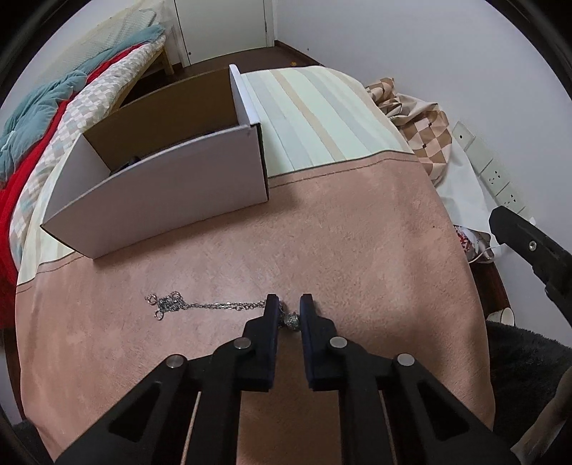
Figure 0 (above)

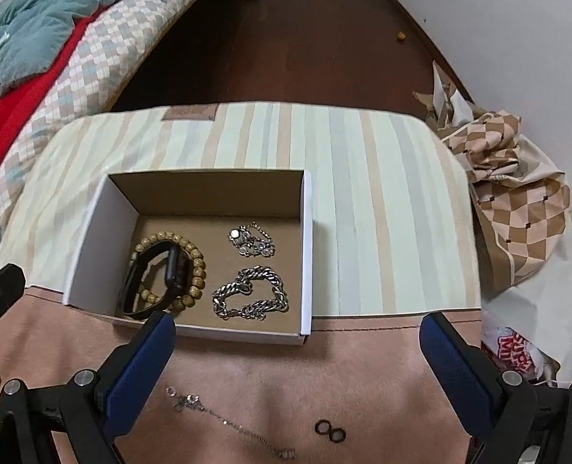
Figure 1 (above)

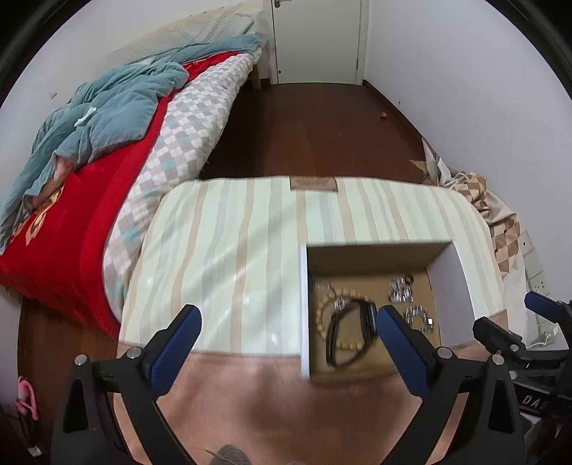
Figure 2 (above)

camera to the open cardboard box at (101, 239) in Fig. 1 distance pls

About 8.8 inches.

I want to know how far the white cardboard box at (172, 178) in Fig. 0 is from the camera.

About 4.5 inches.

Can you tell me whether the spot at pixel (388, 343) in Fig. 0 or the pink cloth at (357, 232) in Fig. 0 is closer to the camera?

The spot at pixel (388, 343) in Fig. 0.

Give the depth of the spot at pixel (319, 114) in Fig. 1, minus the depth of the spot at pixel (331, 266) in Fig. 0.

7.9 inches.

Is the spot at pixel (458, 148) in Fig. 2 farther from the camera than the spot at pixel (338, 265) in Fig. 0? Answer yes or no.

Yes.

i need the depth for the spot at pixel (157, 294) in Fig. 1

About 9.8 inches.

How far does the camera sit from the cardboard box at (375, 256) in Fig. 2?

About 8.8 inches.

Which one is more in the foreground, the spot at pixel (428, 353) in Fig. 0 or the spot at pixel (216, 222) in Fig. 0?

The spot at pixel (428, 353) in Fig. 0.

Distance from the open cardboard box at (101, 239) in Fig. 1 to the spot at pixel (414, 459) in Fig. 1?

About 12.8 inches.

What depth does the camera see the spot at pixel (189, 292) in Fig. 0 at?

About 5.4 inches.

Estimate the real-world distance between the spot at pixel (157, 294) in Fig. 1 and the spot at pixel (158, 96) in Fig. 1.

About 44.8 inches.

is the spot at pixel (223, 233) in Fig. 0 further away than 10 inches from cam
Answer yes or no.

No.

